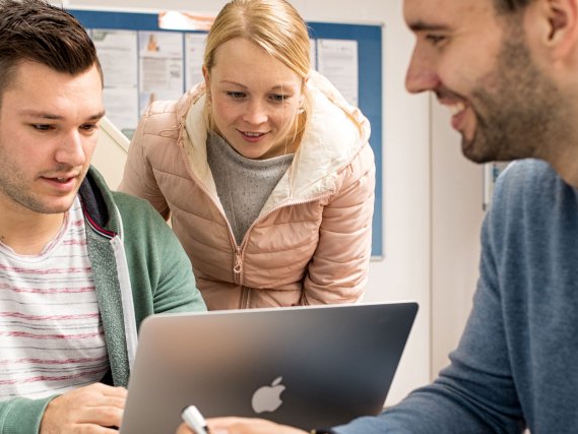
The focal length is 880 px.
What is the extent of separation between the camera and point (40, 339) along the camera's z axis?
1.40 metres

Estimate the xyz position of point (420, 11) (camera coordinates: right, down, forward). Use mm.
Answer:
(138, -216, 934)

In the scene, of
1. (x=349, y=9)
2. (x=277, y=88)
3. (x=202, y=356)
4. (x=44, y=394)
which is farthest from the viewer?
(x=349, y=9)

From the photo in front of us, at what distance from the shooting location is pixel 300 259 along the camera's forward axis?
1895 millimetres

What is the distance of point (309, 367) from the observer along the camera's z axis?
1.08 m

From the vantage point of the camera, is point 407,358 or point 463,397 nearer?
point 463,397

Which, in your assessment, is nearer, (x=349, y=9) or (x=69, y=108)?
(x=69, y=108)

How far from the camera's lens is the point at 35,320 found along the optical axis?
55.1 inches

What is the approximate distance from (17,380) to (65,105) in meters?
0.44

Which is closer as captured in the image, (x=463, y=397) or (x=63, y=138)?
(x=463, y=397)

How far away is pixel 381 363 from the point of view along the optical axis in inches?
45.0

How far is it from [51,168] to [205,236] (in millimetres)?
482

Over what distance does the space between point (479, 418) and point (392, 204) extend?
8.73ft

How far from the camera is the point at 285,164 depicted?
72.0 inches

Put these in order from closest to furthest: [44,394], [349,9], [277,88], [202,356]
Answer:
[202,356]
[44,394]
[277,88]
[349,9]

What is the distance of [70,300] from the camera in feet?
4.72

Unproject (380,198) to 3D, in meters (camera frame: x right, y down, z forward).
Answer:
(0.38, -0.08, 3.71)

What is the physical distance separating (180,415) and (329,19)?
9.01ft

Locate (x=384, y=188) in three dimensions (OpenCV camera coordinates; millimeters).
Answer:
(401, -119, 3720)

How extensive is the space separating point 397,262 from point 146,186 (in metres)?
2.05

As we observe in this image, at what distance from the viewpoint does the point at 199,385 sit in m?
1.04

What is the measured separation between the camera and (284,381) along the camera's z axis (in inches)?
42.8

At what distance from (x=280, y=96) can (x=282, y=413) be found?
738 millimetres
